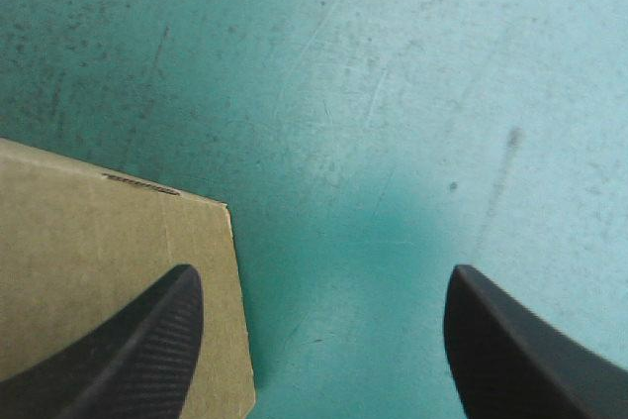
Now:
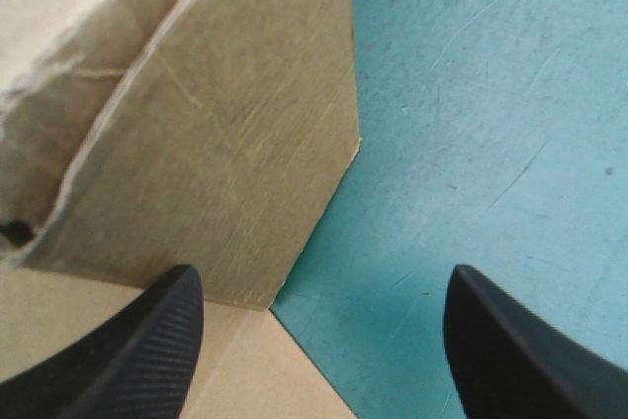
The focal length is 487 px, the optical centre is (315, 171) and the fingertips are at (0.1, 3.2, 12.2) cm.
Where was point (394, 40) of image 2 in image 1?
[231, 94]
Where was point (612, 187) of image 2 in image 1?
[459, 201]
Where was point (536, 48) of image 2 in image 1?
[366, 74]
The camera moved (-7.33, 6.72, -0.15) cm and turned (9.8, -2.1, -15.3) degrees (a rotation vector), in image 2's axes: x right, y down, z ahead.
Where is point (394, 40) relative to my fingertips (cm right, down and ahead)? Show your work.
Same point in image 1: (231, 94)
Lens distortion: small
Without the rotation = (231, 94) rotated by (-9.8, 2.1, 15.3) degrees = (262, 161)
Disparity in x = 262 - 394 = -132 px
Pixels from centre = 262 - 315 = -53 px
Depth = (focal length * move right - pixels from centre * move ahead) / disparity = (487 * (-7.33) - (-53) * (-0.15)) / (-132) = (-3569.71 - 7.95) / (-132) = -3577.66 / (-132) = 27.1 cm
Right of the camera = (x - centre x) * depth / focal length = (394 - 315) * 27.1 / 487 = 4.4 cm
Down from the camera = (y - centre y) * depth / focal length = (40 - 171) * 27.1 / 487 = -7.3 cm
Offset = (right, down, depth) - fingertips = (4.4, -7.3, 27.1) - (0.1, 3.2, 12.2) = (4.3, -10.5, 14.9) cm
Would closing now pinch that exact spot? no
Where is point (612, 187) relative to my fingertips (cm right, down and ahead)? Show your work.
Same point in image 1: (459, 201)
Lens distortion: small
Without the rotation = (459, 201) rotated by (-9.8, 2.1, 15.3) degrees = (458, 328)
Disparity in x = 458 - 612 = -154 px
Pixels from centre = 458 - 315 = 143 px
Depth = (focal length * move right - pixels from centre * move ahead) / disparity = (487 * (-7.33) - 143 * (-0.15)) / (-154) = (-3569.71 - (-21.45)) / (-154) = -3548.26 / (-154) = 23.0 cm
Right of the camera: about 13.8 cm
Down from the camera: about 0.8 cm
Offset = (right, down, depth) - fingertips = (13.8, 0.8, 23.0) - (0.1, 3.2, 12.2) = (13.7, -2.4, 10.8) cm
Would closing now pinch that exact spot? no
